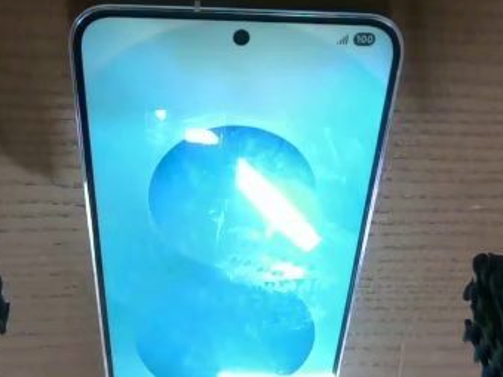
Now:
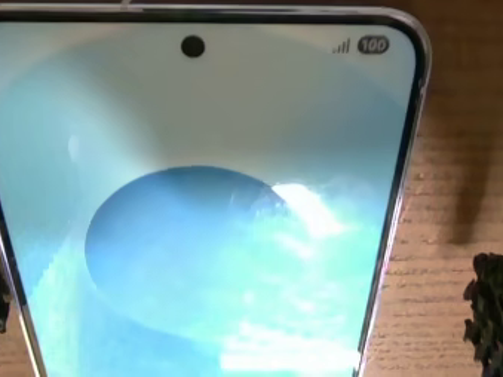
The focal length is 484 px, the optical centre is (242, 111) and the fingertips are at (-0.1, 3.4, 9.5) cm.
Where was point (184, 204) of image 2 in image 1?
[226, 154]
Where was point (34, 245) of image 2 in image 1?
[112, 185]
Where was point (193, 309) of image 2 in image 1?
[225, 241]
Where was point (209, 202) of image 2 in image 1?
[244, 153]
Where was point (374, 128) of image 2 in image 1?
[363, 101]
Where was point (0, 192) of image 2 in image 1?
[92, 147]
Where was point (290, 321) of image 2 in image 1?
[297, 255]
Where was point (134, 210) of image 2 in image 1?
[189, 157]
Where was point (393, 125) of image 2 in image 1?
[376, 102]
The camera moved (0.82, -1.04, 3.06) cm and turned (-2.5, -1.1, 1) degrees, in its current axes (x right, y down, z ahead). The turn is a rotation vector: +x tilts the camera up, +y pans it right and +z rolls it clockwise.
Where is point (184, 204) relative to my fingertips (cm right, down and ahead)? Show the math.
In image 1: (226, 154)
Lens distortion: small
With the camera's turn undone = (226, 154) rotated by (2.5, 1.1, -1) degrees = (236, 133)
Parallax in y = 133 - 204 = -71 px
Pixels from centre = 133 - 111 = 22 px
Depth = (focal length · move down - pixels from centre · move ahead) / parallax = (484 · (-1.04) - 22 · 3.06) / (-71) = (-503.36 - 67.32) / (-71) = -570.68 / (-71) = 8.0 cm
Right of the camera = (x - centre x) · depth / focal length = (184 - 242) · 8.0 / 484 = -1.0 cm
Down from the camera = (y - centre y) · depth / focal length = (204 - 111) · 8.0 / 484 = 1.5 cm
Offset = (right, down, depth) - fingertips = (-1.0, 1.5, 8.0) - (-0.1, 3.4, 9.5) = (-0.9, -1.9, -1.5) cm
If I closed now, would that point be between the fingertips? no
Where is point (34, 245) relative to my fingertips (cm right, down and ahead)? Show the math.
In image 1: (112, 185)
Lens distortion: small
With the camera's turn undone = (112, 185) rotated by (2.5, 1.1, -1) degrees = (124, 165)
Parallax in x = 124 - 34 = 90 px
Pixels from centre = 124 - 242 = -118 px
Depth = (focal length · move right - pixels from centre · move ahead) / parallax = (484 · 0.82 - (-118) · 3.06) / 90 = (396.88 - (-361.08)) / 90 = 757.96 / 90 = 8.4 cm
Right of the camera = (x - centre x) · depth / focal length = (34 - 242) · 8.4 / 484 = -3.6 cm
Down from the camera = (y - centre y) · depth / focal length = (245 - 111) · 8.4 / 484 = 2.3 cm
Offset = (right, down, depth) - fingertips = (-3.6, 2.3, 8.4) - (-0.1, 3.4, 9.5) = (-3.5, -1.1, -1.1) cm
If I closed now, would that point be between the fingertips? maybe
